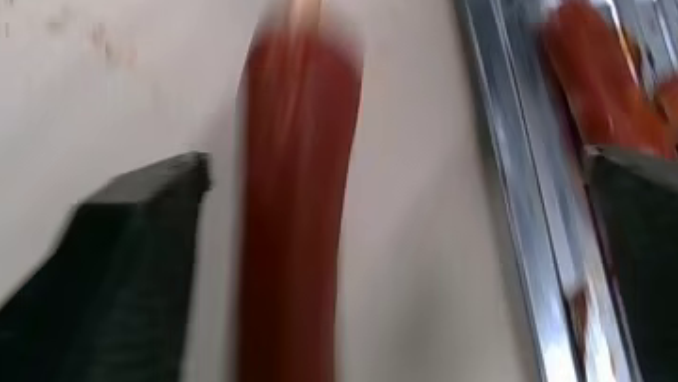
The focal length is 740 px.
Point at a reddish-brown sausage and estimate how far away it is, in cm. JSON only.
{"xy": [611, 108], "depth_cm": 17.4}
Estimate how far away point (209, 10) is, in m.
0.192
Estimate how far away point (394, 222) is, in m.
0.180
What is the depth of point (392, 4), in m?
0.202
